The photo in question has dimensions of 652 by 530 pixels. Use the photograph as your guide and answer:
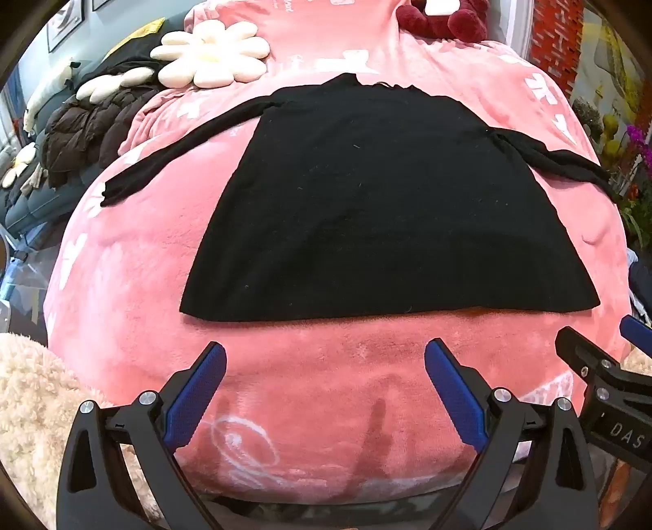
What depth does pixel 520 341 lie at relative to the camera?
15.6 cm

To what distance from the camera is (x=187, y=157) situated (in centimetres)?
31.9

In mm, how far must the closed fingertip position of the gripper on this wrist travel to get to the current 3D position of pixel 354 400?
52

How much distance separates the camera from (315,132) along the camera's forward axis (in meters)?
0.280

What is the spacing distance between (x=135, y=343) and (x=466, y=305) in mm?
275

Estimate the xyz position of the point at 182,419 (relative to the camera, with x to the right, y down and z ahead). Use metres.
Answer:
(-0.047, 0.048, 0.062)

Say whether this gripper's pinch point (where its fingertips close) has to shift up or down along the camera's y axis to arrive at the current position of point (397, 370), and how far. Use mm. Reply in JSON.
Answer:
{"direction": "down", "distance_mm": 29}

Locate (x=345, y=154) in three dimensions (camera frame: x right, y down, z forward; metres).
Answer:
(0.020, -0.129, 0.254)

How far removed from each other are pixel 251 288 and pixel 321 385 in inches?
3.38

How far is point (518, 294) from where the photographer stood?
0.571 ft

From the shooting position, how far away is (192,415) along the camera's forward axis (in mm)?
70

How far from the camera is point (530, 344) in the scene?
0.155 m

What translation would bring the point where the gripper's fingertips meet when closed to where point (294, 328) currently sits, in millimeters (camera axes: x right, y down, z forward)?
(-22, 3, 39)

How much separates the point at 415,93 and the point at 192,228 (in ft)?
1.586

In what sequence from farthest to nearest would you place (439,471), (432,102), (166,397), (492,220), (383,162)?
1. (432,102)
2. (383,162)
3. (492,220)
4. (439,471)
5. (166,397)

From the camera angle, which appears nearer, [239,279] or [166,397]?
[166,397]

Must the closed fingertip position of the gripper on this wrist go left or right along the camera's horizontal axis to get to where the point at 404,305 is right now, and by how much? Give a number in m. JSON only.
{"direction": "right", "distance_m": 0.055}

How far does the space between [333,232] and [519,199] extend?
0.233 metres

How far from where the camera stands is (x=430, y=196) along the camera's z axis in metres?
0.222

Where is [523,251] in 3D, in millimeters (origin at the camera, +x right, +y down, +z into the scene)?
(193, -21, 192)

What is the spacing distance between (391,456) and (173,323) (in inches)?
7.48

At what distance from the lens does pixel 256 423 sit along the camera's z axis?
140 millimetres

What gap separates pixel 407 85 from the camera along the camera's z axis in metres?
0.549

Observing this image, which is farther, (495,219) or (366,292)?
(495,219)

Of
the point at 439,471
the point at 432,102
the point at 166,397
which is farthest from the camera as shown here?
the point at 432,102

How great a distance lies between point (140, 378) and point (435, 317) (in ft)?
0.783
